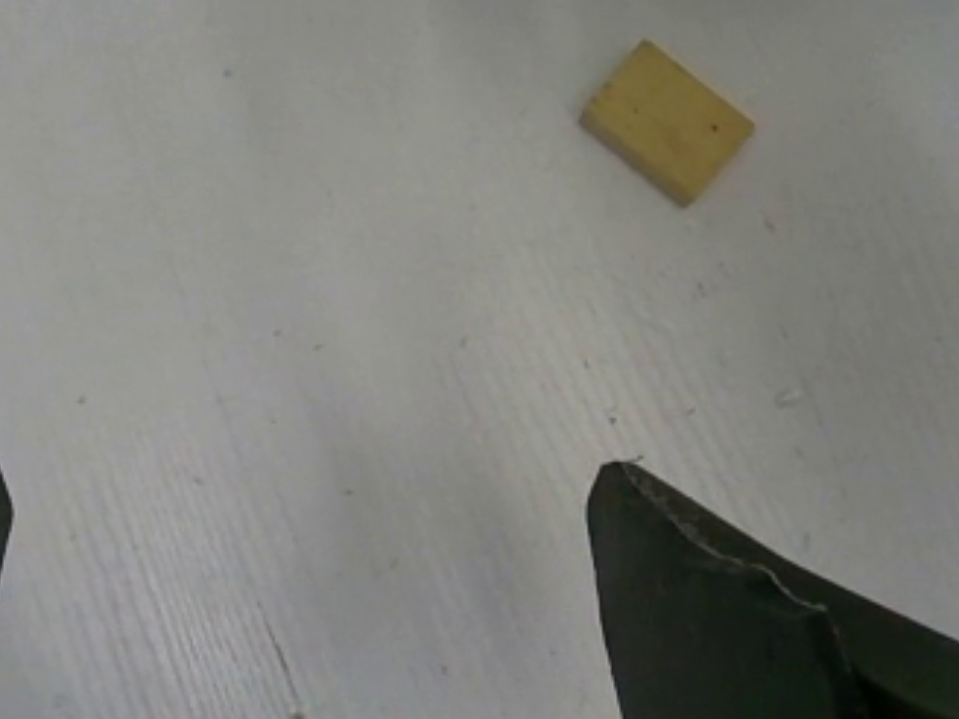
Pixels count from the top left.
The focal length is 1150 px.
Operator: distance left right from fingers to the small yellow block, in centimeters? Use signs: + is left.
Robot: -7.5
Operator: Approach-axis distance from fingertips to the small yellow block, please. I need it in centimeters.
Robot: 12.3
